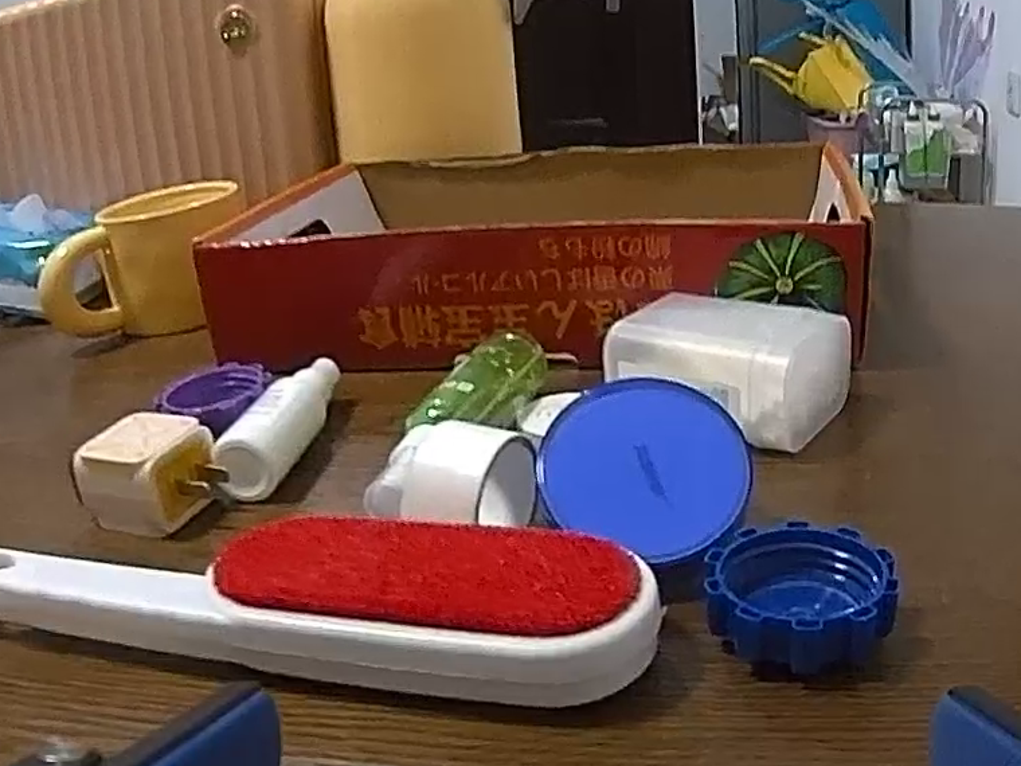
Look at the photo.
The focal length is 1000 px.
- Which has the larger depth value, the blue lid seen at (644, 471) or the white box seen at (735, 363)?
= white box
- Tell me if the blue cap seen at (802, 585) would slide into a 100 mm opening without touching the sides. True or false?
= true
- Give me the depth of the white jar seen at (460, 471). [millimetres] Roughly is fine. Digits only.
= 294
